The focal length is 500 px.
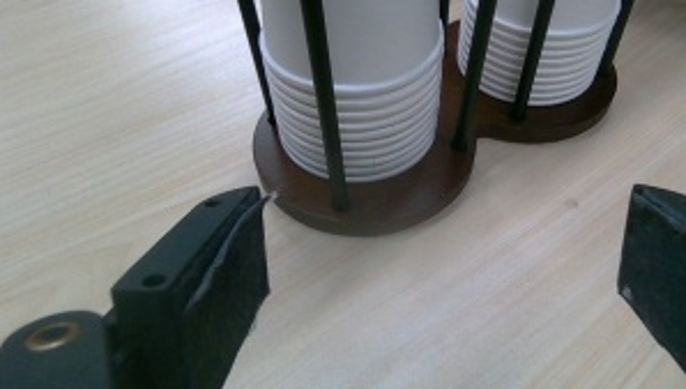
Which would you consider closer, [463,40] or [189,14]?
[463,40]

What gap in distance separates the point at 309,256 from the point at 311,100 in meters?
0.067

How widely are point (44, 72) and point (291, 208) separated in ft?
0.626

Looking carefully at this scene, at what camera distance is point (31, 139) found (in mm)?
272

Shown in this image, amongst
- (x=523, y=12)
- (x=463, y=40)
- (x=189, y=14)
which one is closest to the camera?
(x=523, y=12)

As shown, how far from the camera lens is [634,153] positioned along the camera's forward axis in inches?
9.40

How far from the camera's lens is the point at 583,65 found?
0.231 m

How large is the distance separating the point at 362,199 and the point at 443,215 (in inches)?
1.48

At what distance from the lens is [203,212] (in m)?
0.089

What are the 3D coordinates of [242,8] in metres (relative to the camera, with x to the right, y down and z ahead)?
(-0.039, -0.075, 0.203)

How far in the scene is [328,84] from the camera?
0.165m

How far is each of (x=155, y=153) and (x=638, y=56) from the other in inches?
11.17

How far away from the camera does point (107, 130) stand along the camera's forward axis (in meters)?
0.273

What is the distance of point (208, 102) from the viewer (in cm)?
28.3

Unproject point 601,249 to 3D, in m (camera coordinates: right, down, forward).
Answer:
(0.112, 0.024, 0.205)

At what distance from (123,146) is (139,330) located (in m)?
0.218

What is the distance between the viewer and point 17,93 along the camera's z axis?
29.7 centimetres

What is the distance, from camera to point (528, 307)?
0.628 ft

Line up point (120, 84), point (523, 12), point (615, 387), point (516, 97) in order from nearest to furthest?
point (615, 387) < point (523, 12) < point (516, 97) < point (120, 84)

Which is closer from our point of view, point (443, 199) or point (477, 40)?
point (477, 40)

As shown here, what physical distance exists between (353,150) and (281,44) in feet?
0.165

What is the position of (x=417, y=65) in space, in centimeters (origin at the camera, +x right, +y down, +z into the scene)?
(2.9, -4.9, 18.8)

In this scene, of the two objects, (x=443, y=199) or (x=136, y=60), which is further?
(x=136, y=60)
